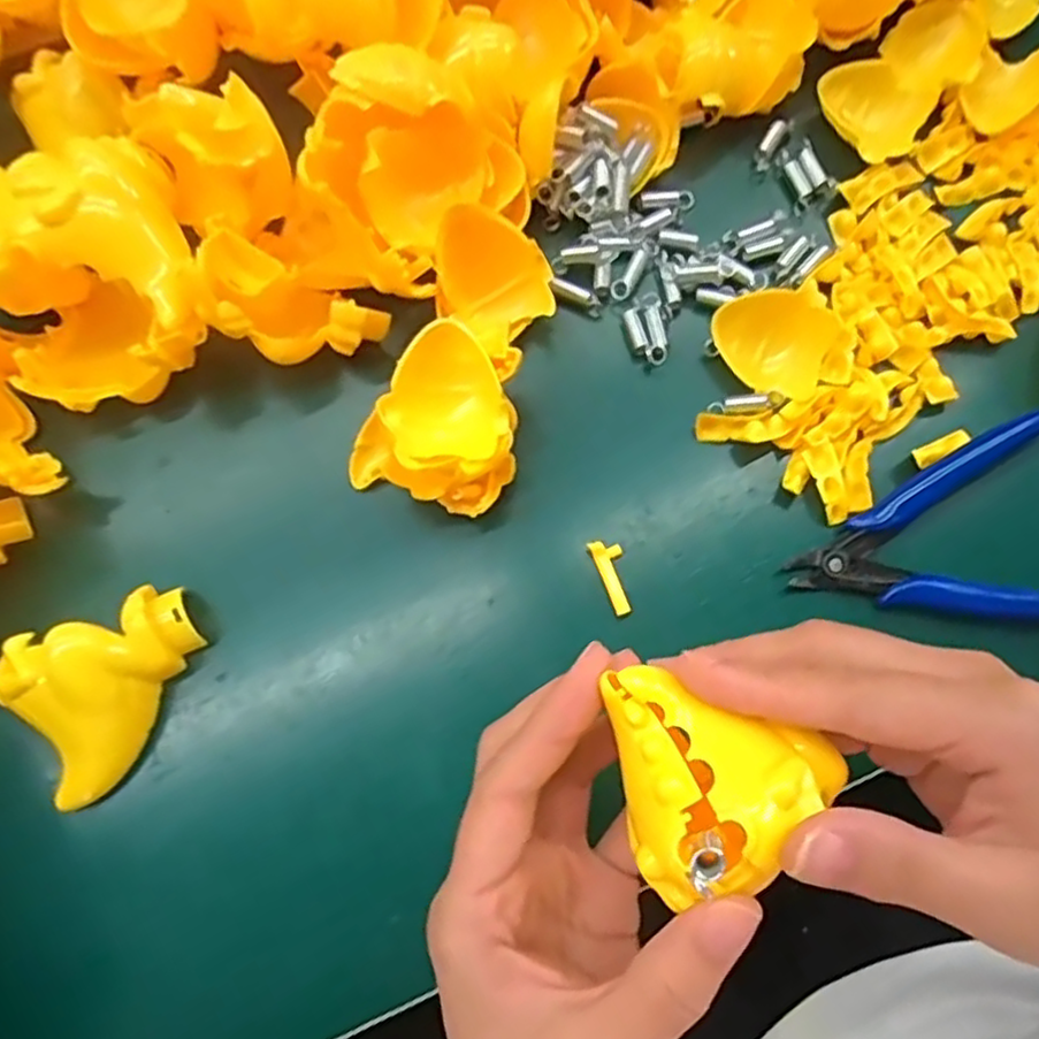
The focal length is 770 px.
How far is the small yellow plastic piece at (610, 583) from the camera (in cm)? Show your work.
Edges: (597, 540), (630, 615)
Actual size ≈ 3.0 cm
Apparent size = sqrt((630 - 597)^2 + (615 - 540)^2) = 82 px
Depth = focal length * actual size / apparent size = 770 * 3.0 / 82 = 28.2 cm
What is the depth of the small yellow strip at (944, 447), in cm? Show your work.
Edges: (913, 461), (969, 434)
Actual size ≈ 2.4 cm
Apparent size = sqrt((969 - 913)^2 + (461 - 434)^2) = 62 px
Depth = focal length * actual size / apparent size = 770 * 2.4 / 62 = 29.8 cm
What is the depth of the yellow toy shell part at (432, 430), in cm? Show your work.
Edges: (447, 318), (448, 512)
Actual size ≈ 6.8 cm
Apparent size = sqrt((448 - 447)^2 + (512 - 318)^2) = 194 px
Depth = focal length * actual size / apparent size = 770 * 6.8 / 194 = 27.0 cm
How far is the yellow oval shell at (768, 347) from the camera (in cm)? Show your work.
Edges: (710, 333), (840, 333)
Actual size ≈ 4.9 cm
Apparent size = 840 - 710 = 130 px
Depth = focal length * actual size / apparent size = 770 * 4.9 / 130 = 29.0 cm
